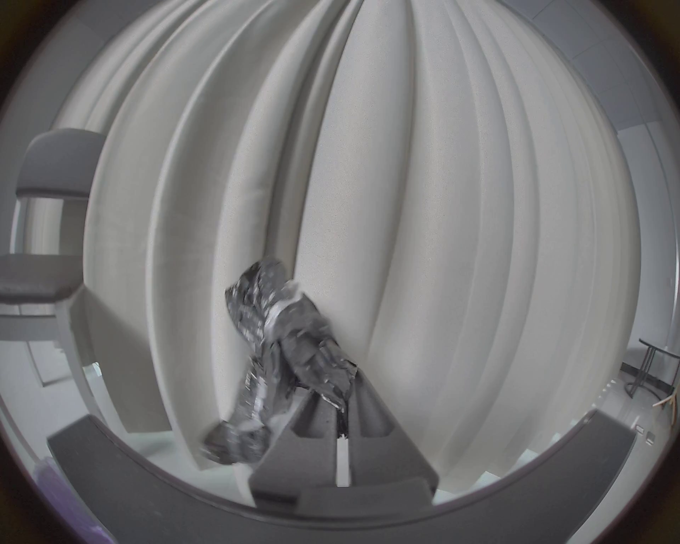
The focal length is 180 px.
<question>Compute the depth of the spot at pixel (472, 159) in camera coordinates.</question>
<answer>Depth: 14.6 cm.</answer>
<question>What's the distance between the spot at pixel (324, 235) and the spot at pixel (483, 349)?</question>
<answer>Straight line: 19.5 cm.</answer>
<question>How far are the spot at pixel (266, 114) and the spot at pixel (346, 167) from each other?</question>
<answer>Looks like 9.6 cm.</answer>
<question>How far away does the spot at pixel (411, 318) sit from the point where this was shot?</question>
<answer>Its depth is about 17.9 cm.</answer>
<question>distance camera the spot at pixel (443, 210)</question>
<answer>The camera is 16.4 cm from the spot at pixel (443, 210).</answer>
